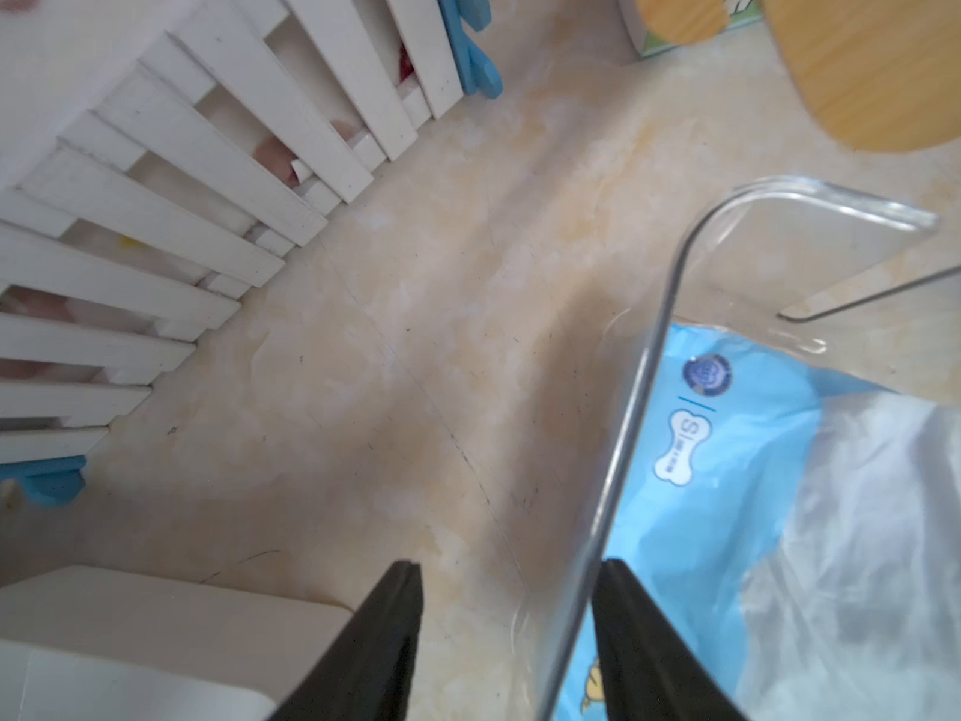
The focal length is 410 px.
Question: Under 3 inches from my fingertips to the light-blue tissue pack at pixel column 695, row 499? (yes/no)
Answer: yes

